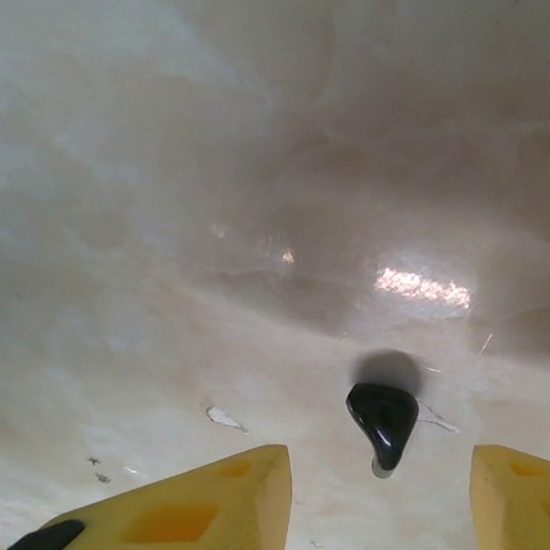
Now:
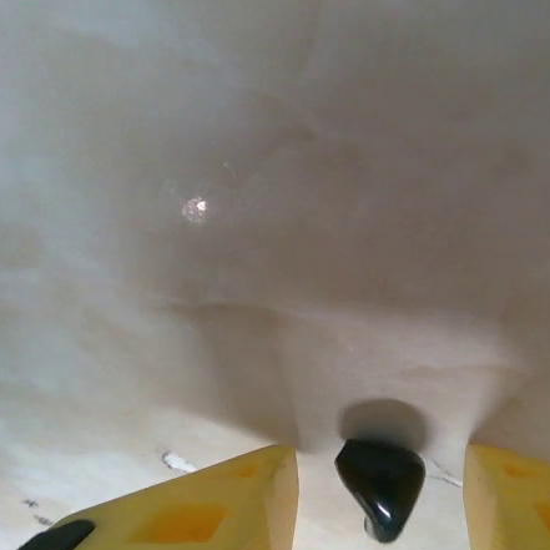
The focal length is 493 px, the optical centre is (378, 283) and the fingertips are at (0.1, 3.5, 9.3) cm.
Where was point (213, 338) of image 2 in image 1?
[251, 301]
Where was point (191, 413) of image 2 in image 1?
[232, 369]
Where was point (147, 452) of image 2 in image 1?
[194, 407]
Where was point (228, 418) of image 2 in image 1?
[261, 372]
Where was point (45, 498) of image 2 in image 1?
[106, 455]
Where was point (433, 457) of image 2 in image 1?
[426, 400]
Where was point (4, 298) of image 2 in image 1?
[94, 273]
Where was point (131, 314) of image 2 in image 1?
[189, 283]
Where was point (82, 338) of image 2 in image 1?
[151, 304]
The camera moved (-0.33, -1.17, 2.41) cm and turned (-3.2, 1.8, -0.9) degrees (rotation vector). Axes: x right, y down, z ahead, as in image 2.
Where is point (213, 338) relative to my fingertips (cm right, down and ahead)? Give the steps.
Match in image 1: (251, 301)
Lens distortion: small
Without the rotation = (251, 301) rotated by (3.2, -1.8, 0.9) degrees = (234, 271)
Disparity in y = 271 - 338 = -67 px
Pixels from centre = 271 - 283 = -12 px
Depth = (focal length · move down - pixels from centre · move ahead) / disparity = (493 · (-1.17) - (-12) · 2.41) / (-67) = (-576.81 - (-28.92)) / (-67) = -547.89 / (-67) = 8.2 cm
Right of the camera = (x - centre x) · depth / focal length = (213 - 378) · 8.2 / 493 = -2.7 cm
Down from the camera = (y - centre y) · depth / focal length = (338 - 283) · 8.2 / 493 = 0.9 cm
From the fingertips = (right, down, depth) - fingertips = (-2.7, 0.9, 8.2) - (0.1, 3.5, 9.3) = (-2.8, -2.6, -1.1) cm
Is that point where the fingertips would close? no
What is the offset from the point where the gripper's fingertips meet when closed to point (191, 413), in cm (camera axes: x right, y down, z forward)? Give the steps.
Match in image 1: (232, 369)
Lens distortion: small
Without the rotation = (232, 369) rotated by (3.2, -1.8, 0.9) degrees = (215, 339)
Disparity in y = 339 - 413 = -74 px
Pixels from centre = 339 - 283 = 56 px
Depth = (focal length · move down - pixels from centre · move ahead) / disparity = (493 · (-1.17) - 56 · 2.41) / (-74) = (-576.81 - 134.96) / (-74) = -711.77 / (-74) = 9.6 cm
Right of the camera = (x - centre x) · depth / focal length = (191 - 378) · 9.6 / 493 = -3.6 cm
Down from the camera = (y - centre y) · depth / focal length = (413 - 283) · 9.6 / 493 = 2.5 cm
From the fingertips = (right, down, depth) - fingertips = (-3.6, 2.5, 9.6) - (0.1, 3.5, 9.3) = (-3.7, -1.0, 0.3) cm
Is that point where the fingertips would close? maybe
